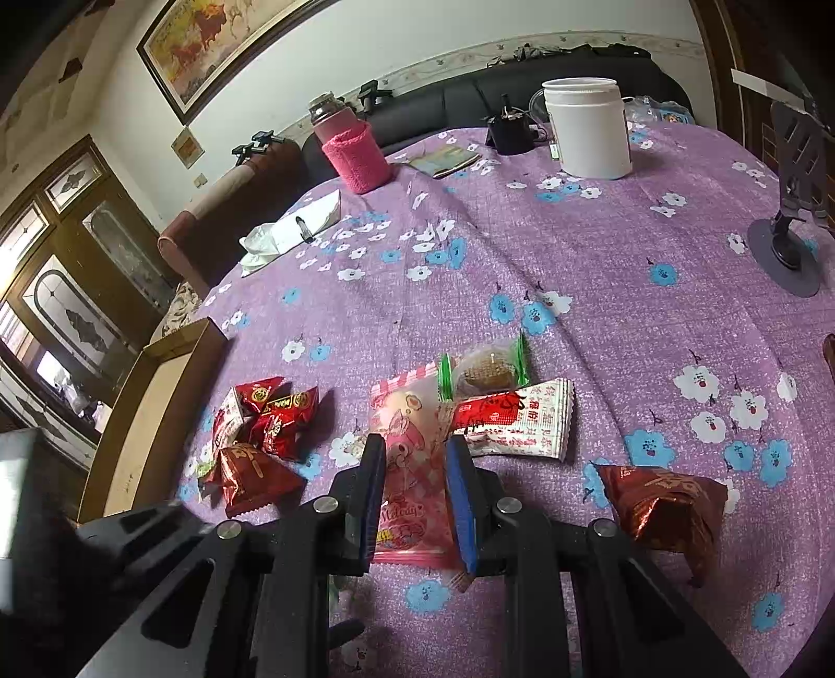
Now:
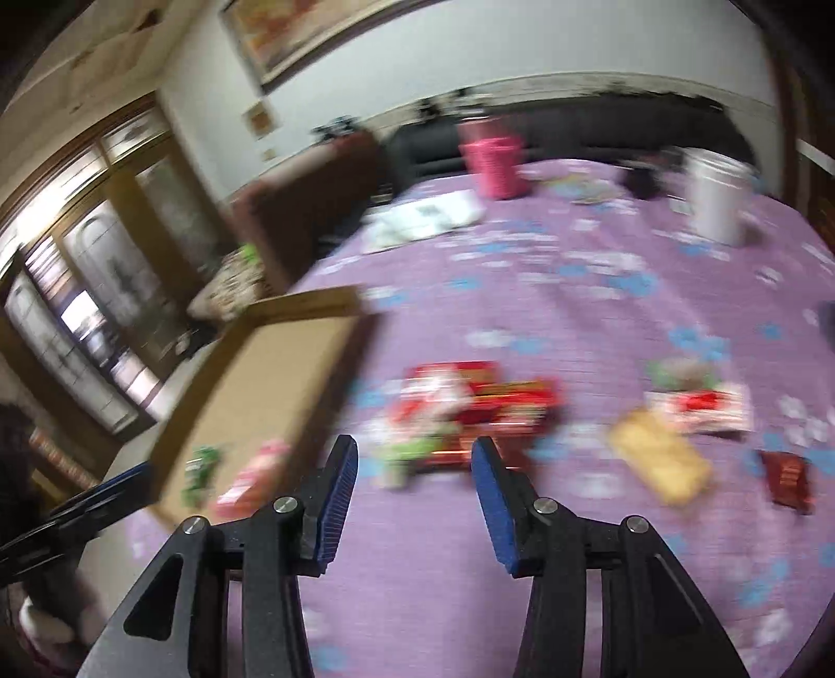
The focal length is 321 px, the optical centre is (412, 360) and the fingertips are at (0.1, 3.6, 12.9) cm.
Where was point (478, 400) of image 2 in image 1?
[255, 419]
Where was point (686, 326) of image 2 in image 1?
[499, 293]
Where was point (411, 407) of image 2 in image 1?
[217, 431]
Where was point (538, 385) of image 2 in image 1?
[295, 399]
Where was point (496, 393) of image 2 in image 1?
[267, 411]
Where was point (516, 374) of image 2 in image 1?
[294, 388]
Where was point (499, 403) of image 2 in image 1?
[264, 422]
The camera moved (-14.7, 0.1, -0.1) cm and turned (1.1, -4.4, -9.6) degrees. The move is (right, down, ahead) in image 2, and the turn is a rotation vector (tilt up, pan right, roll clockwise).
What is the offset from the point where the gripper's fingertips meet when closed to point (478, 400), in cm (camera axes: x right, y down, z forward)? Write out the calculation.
In image 1: (255, 419)
Lens distortion: too large to triangulate
Estimated depth ≈ 21.1 cm
Right of the camera = (x - centre x) * depth / focal length = (478 - 412) * 21.1 / 321 = 4.3 cm
Down from the camera = (y - centre y) * depth / focal length = (400 - 360) * 21.1 / 321 = 2.6 cm
Offset = (right, down, depth) - fingertips = (4.3, 2.6, 21.1) - (0.1, 3.6, 12.9) = (4.2, -1.0, 8.2) cm
Between the fingers? no
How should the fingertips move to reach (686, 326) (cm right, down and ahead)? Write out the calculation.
In image 1: (499, 293)
Lens distortion: too large to triangulate
Estimated depth ≈ 18.7 cm
Right of the camera ≈ 22.0 cm
Down from the camera ≈ -2.7 cm
Offset = (right, down, depth) - fingertips = (22.0, -2.7, 18.7) - (0.1, 3.6, 12.9) = (21.9, -6.3, 5.8) cm
Between the fingers? no
